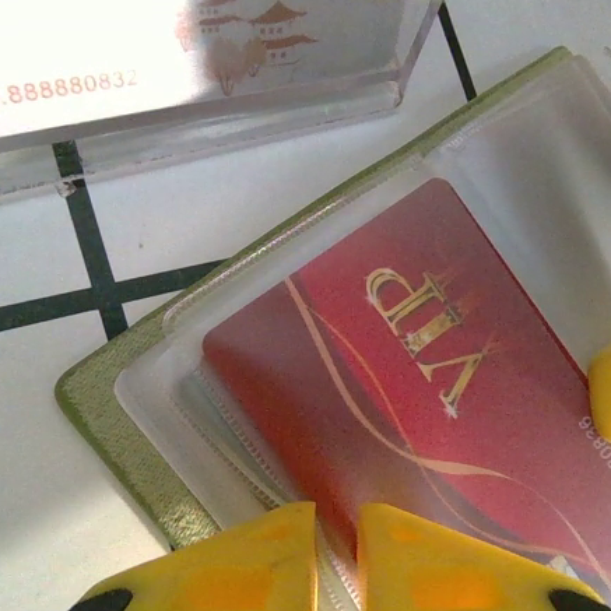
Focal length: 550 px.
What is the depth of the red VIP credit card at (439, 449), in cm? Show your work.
Physical size ≈ 5.7 cm
Opposite edges: (329, 528), (570, 358)
Apparent size = √((570 − 329)² + (528 − 358)²) = 295 px
Depth = focal length × physical size ÷ apparent size = 550 × 5.7 ÷ 295 = 10.6 cm
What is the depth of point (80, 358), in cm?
9.4
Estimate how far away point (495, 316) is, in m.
0.107
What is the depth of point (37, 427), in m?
0.089
